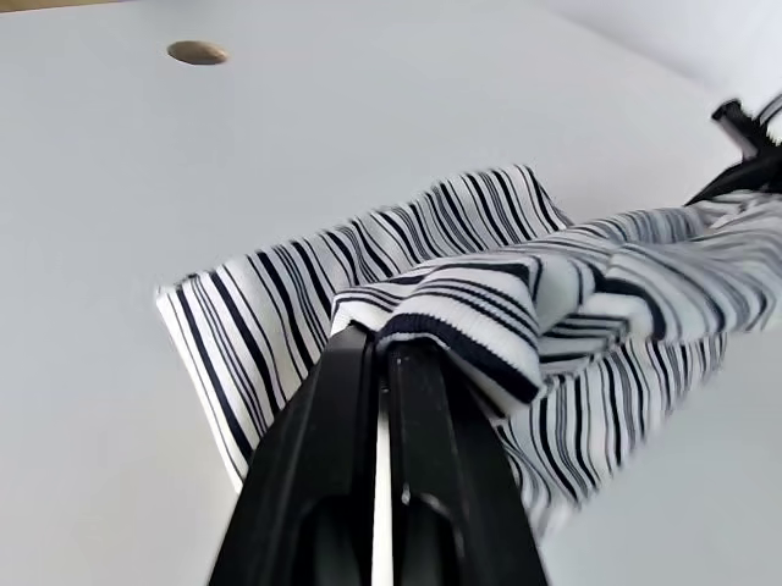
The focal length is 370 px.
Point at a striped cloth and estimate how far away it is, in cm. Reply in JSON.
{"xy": [497, 274], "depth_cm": 8.3}
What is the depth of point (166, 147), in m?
0.229
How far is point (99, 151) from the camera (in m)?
0.213
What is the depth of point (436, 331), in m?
0.073
